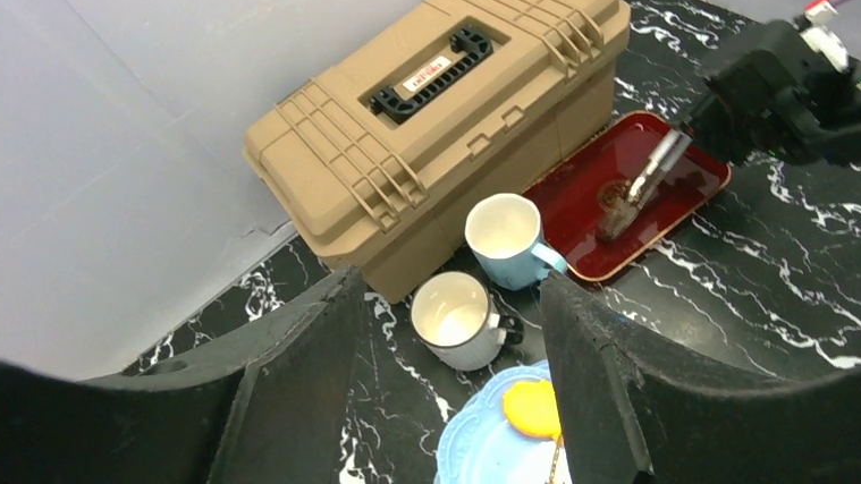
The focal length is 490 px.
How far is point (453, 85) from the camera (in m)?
0.526
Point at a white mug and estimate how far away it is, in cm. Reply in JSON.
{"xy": [464, 330], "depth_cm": 50.3}
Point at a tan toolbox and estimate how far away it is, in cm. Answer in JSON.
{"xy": [431, 126], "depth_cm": 49.3}
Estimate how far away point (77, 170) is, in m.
0.552
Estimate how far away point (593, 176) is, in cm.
66.3
